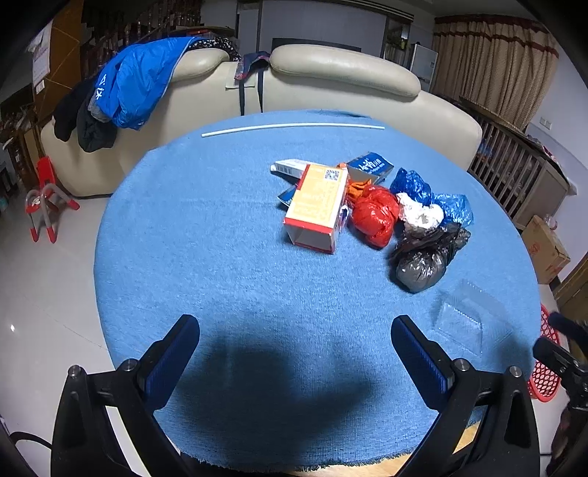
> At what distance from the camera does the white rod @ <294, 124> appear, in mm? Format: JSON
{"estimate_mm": 533}
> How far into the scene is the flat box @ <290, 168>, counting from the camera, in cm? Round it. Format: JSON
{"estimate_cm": 31}
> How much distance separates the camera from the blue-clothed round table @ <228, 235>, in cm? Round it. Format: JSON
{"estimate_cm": 25}
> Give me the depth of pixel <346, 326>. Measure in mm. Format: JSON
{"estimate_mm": 191}
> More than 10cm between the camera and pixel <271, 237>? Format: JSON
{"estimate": true}
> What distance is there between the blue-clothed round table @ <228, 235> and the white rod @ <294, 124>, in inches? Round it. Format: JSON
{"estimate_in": 17}
